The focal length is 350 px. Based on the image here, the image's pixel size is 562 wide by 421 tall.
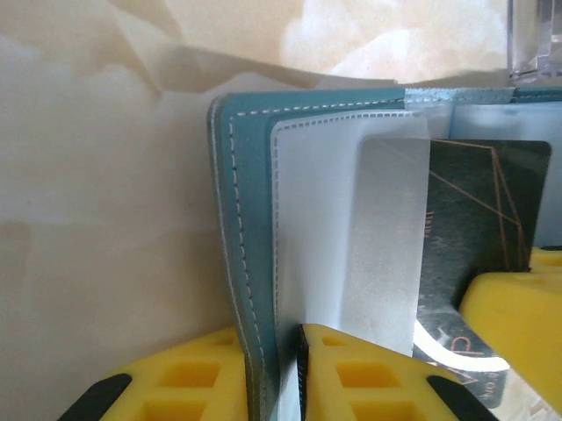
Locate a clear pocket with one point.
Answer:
(386, 228)

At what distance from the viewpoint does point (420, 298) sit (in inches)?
4.07

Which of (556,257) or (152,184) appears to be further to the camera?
(556,257)

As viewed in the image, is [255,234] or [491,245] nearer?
[255,234]

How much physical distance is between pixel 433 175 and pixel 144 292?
7.8cm

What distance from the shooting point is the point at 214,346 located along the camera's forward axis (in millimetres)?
75

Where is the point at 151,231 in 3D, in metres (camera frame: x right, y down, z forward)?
(-0.026, 0.004, 0.072)

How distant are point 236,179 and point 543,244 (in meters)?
0.12

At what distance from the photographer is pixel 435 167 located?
93mm

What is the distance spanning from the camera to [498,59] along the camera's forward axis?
0.11 meters

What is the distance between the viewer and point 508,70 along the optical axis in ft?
0.37

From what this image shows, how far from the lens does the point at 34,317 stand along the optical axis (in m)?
0.07

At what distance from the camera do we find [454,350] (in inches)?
4.33

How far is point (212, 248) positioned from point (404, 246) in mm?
54

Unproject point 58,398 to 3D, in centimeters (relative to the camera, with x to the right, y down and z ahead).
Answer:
(-4.6, 3.9, 7.2)

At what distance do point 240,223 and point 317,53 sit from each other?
0.04 m

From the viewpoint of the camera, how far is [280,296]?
79mm

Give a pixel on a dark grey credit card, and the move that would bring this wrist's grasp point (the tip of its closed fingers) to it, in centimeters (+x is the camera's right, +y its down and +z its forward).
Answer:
(482, 211), offset (5.8, -3.5, 0.3)
